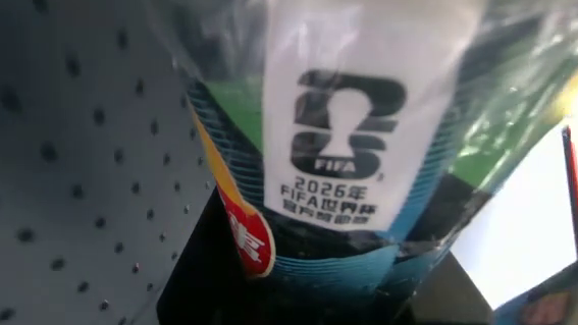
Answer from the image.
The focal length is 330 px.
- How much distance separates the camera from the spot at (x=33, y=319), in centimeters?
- 12.3 centimeters
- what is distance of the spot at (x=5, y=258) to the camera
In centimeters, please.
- 10.3 centimeters
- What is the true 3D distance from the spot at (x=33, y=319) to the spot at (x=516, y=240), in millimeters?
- 380 millimeters
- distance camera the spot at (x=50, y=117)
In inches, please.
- 4.1 inches
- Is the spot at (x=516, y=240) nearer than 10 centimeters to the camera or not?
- no
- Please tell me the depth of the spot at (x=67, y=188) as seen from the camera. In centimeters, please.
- 11.8 centimeters
